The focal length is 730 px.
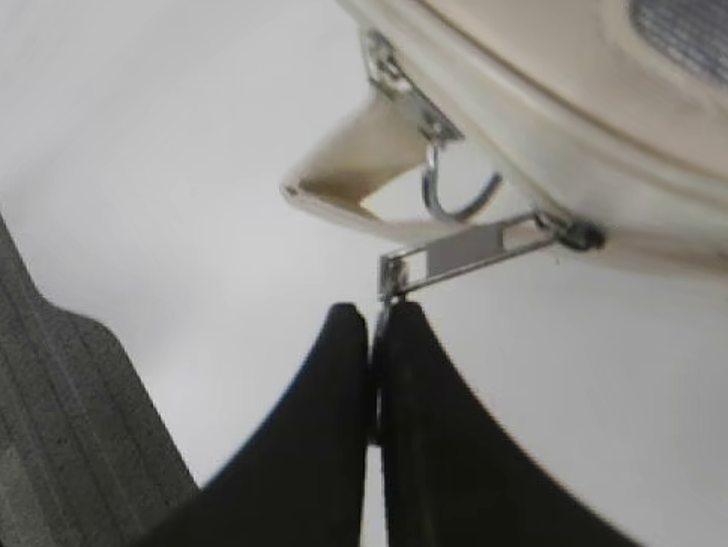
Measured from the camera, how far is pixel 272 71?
31.2cm

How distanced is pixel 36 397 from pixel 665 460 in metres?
1.337

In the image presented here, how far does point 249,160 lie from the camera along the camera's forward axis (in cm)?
30.9

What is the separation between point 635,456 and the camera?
214 mm

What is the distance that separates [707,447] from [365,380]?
144 millimetres

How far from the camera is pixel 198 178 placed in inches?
12.64

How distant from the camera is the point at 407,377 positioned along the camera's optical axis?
0.095 m

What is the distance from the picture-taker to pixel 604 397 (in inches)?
8.71

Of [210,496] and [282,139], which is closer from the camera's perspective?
[210,496]

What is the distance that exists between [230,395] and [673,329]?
163 mm

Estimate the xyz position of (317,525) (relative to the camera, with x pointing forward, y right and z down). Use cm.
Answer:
(6.7, -0.4, 2.2)

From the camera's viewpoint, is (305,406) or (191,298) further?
(191,298)

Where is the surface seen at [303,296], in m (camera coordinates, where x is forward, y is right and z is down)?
(0.282, -0.023, 0.009)

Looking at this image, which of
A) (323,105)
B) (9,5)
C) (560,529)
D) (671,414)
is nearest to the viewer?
(560,529)

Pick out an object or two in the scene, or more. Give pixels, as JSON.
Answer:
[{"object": "zipper", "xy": [479, 221]}]

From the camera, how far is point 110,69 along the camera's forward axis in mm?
366

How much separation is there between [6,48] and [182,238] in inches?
7.48

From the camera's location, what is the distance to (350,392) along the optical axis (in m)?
0.093
